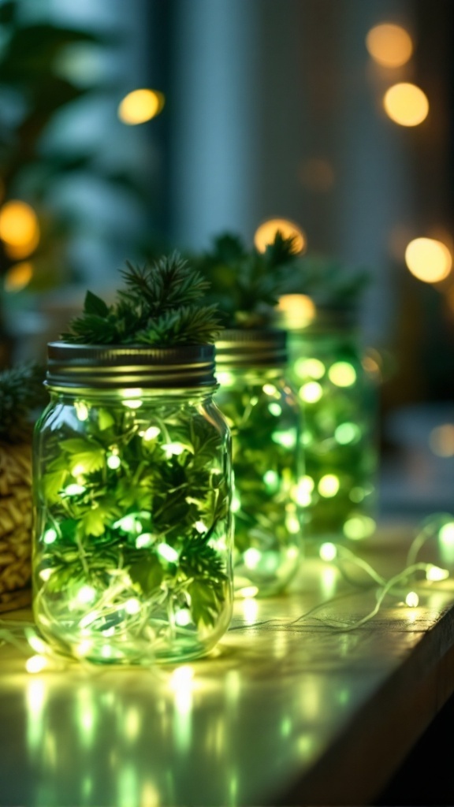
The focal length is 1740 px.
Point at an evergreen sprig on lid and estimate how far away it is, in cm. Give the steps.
Location: (150, 309)
Endpoints: (61, 336), (215, 304)
Size in the image = √((215 - 61)² + (336 - 304)²) = 157 px
True size ≈ 6.9 cm
Depth = focal length × true size / size in the image = 1740 × 6.9 / 157 = 76.5 cm
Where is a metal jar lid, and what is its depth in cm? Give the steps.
Location: (129, 366)
Endpoints: (49, 366), (213, 366)
Size in the image = 213 - 49 = 164 px
True size ≈ 7.0 cm
Depth = focal length × true size / size in the image = 1740 × 7.0 / 164 = 74.3 cm
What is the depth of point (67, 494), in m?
0.741
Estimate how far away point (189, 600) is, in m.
0.739
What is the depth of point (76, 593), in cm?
74.1
